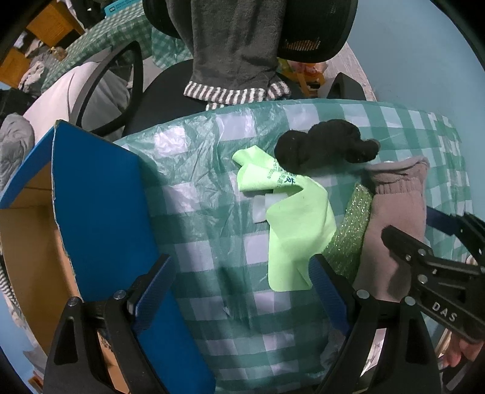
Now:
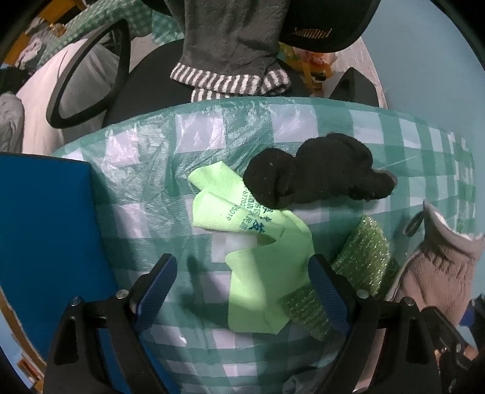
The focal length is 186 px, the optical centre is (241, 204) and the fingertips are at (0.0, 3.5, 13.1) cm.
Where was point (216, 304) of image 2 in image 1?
[257, 264]
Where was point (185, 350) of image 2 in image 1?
[226, 323]
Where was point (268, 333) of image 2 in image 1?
[303, 289]
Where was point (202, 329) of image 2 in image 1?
[243, 296]
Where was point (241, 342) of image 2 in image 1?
[280, 302]
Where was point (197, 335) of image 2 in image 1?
[238, 303]
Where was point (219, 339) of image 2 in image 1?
[260, 303]
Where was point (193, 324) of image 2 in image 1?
[235, 291]
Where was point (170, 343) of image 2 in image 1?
[212, 318]
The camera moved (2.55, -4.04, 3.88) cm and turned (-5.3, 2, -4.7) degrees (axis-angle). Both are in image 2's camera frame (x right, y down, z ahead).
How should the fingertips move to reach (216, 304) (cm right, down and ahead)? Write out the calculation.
Match in image 1: (257, 264)
Lens distortion: too large to triangulate
Estimated depth ≈ 13.6 cm
Right of the camera ≈ -2.0 cm
Down from the camera ≈ 8.2 cm
Offset = (right, down, depth) − fingertips = (-2.0, 8.2, 13.6) − (0.0, 3.5, 13.1) = (-2.0, 4.7, 0.5) cm
Is that point where the fingertips would close? no
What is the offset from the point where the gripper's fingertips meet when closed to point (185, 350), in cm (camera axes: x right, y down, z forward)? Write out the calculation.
Match in image 1: (226, 323)
Lens distortion: too large to triangulate
Estimated depth ≈ 14.1 cm
Right of the camera ≈ -5.8 cm
Down from the camera ≈ 15.0 cm
Offset = (right, down, depth) − fingertips = (-5.8, 15.0, 14.1) − (0.0, 3.5, 13.1) = (-5.8, 11.5, 1.0) cm
Is that point where the fingertips would close? no
